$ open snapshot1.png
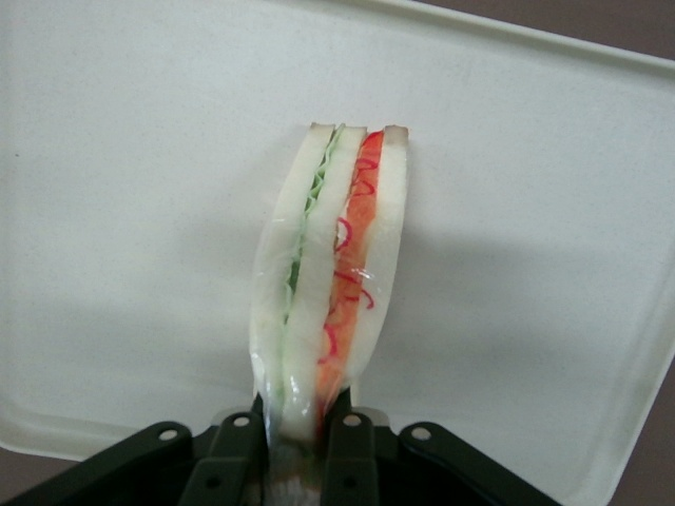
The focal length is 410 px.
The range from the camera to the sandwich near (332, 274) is 137 millimetres.
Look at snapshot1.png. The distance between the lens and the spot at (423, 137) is 201 millimetres.
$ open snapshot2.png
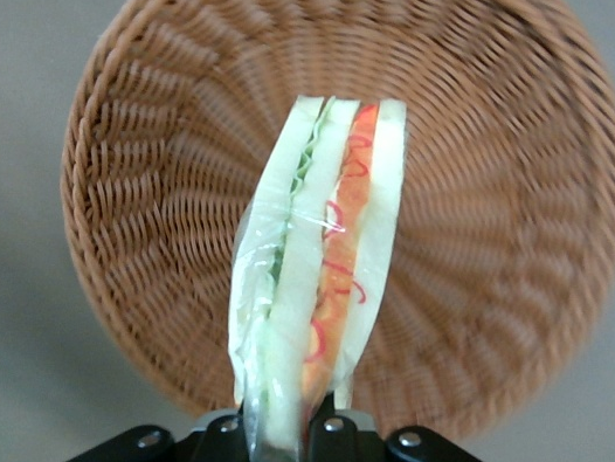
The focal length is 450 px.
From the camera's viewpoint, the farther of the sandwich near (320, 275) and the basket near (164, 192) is the basket.
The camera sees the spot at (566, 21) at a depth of 197 millimetres.
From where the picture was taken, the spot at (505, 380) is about 249 millimetres away.
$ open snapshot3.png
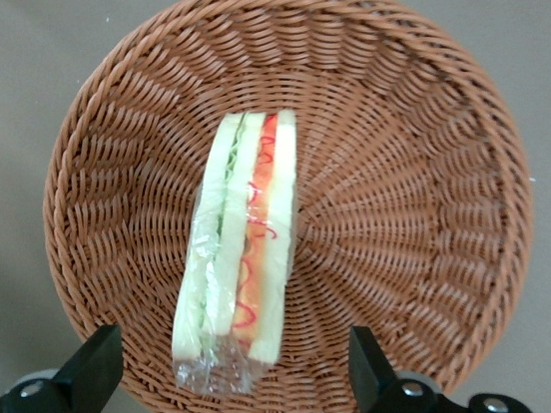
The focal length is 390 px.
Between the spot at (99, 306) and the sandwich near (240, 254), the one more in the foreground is the sandwich near (240, 254).
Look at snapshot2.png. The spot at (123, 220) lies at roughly 273 millimetres from the camera.
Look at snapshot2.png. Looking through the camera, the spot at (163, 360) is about 276 millimetres away.
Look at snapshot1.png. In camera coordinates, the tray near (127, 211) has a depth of 209 millimetres.
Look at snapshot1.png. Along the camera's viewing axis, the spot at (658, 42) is 191 millimetres out.
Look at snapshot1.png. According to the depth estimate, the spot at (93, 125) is 199 millimetres from the camera.
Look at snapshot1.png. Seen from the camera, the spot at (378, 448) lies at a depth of 111 millimetres.
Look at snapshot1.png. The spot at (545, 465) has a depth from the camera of 249 millimetres.
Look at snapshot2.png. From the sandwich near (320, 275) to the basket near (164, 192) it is 181 millimetres.
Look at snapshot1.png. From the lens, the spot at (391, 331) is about 226 millimetres away.
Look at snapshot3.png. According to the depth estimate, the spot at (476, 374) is 305 millimetres from the camera.
